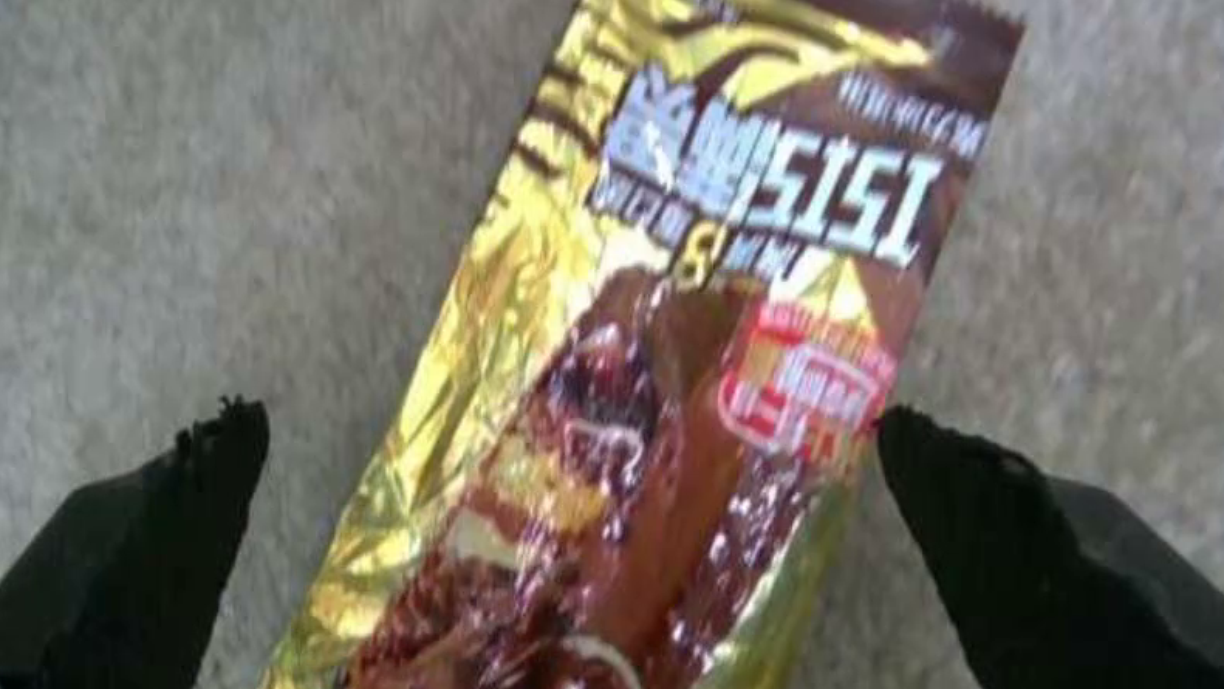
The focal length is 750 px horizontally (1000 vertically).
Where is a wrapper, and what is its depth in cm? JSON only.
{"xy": [526, 675], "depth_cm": 12.0}
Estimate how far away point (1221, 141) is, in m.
0.133
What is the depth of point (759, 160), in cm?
13.3
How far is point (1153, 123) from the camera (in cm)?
13.5
